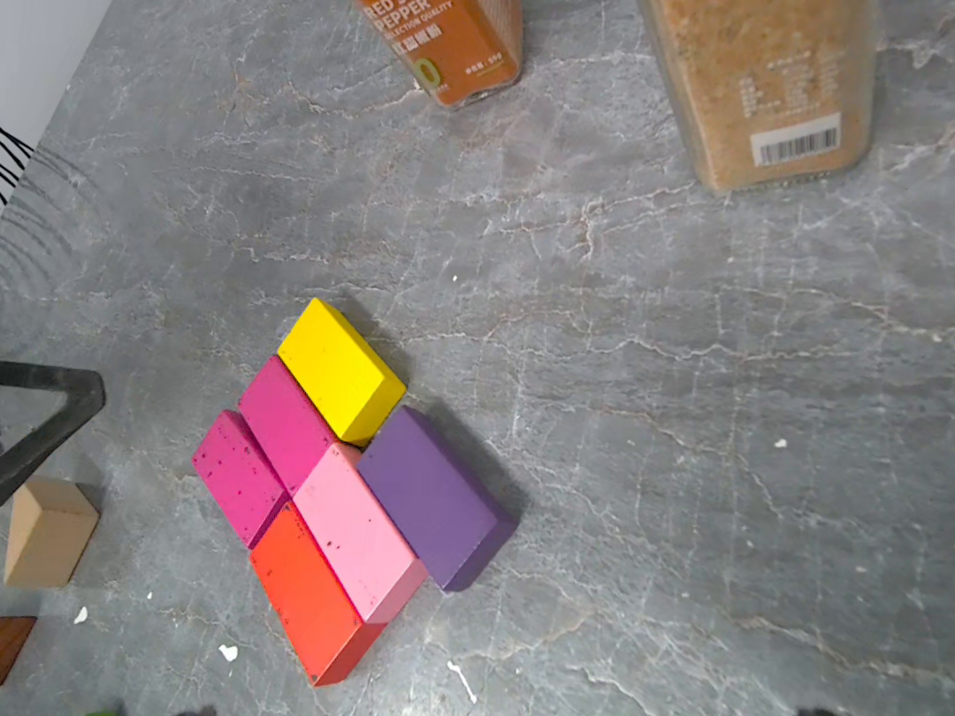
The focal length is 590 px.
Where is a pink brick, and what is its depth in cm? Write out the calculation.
Position in the image: (372, 560)
Edges: (318, 464), (401, 608)
Size in the image = sqrt((401 - 318)**2 + (608 - 464)**2) = 166 px
Physical size ~ 6.2 cm
Depth = focal length * physical size / size in the image = 590 * 6.2 / 166 = 22.0 cm
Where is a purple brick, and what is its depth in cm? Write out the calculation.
Position in the image: (448, 516)
Edges: (376, 436), (485, 564)
Size in the image = sqrt((485 - 376)**2 + (564 - 436)**2) = 168 px
Physical size ~ 6.2 cm
Depth = focal length * physical size / size in the image = 590 * 6.2 / 168 = 21.8 cm
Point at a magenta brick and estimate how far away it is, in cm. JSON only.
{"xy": [289, 428], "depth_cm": 24.8}
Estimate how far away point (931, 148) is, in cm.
17.1
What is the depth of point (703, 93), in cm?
15.9
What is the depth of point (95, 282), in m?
0.393
